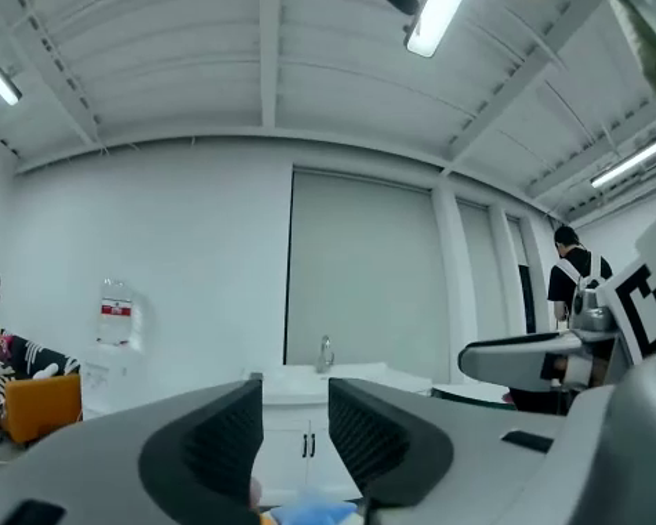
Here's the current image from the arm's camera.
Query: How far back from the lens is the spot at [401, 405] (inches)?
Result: 2.9 in
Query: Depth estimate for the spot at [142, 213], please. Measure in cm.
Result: 127.1 cm
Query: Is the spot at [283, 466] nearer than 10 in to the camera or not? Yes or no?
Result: No
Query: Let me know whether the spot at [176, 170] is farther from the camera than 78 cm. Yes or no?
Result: Yes
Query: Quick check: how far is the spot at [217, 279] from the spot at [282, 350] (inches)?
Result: 25.9 in
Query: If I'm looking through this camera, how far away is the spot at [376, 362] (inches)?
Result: 59.8 in
